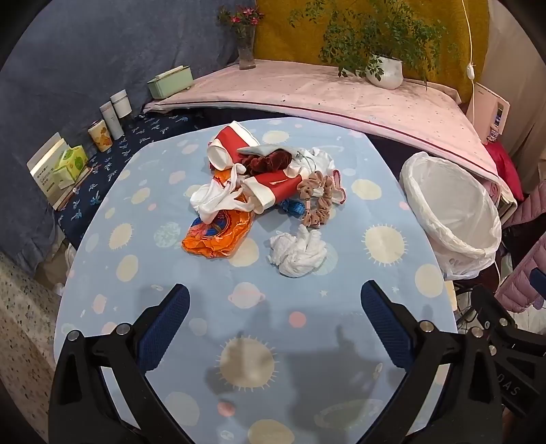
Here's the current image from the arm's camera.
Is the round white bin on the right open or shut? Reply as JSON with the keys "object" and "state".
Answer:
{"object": "round white bin", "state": "open"}
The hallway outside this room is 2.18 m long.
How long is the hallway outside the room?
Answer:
2.18 m
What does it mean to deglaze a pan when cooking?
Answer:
Loosening browned bits with liquid
How far into the scene is the crumpled white tissue wad at column 297, row 253, counting from the camera? Use cm. Round it. Don't use digits.
Answer:
Twenty-four centimetres.
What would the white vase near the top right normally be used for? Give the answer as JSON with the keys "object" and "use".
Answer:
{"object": "white vase", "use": "holding plants or flowers"}
Let me check the distance from point column 277, row 363 to the crumpled white tissue wad at column 297, row 253. Use cm. Round it. Don't use digits.
Answer:
Thirteen centimetres.
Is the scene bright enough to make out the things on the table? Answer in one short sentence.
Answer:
Yes, the table is well lit and the things on it are easy to see.
9.4 centimetres — is point column 277, row 363 closer than that to the camera?
Answer:
No.
